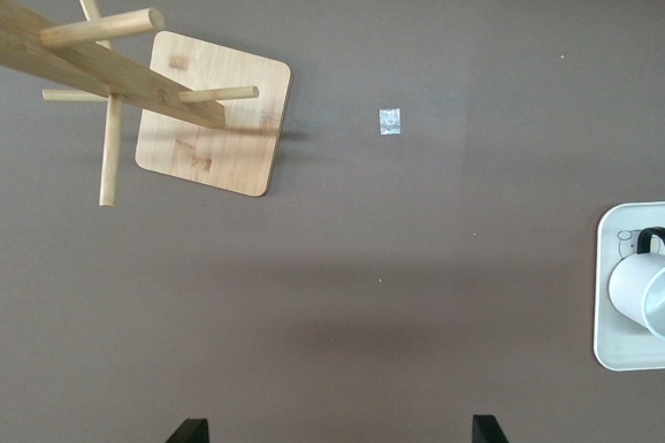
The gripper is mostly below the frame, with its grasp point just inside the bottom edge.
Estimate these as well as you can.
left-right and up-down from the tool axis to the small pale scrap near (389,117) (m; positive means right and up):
[0.031, 0.197]
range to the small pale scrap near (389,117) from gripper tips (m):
0.437
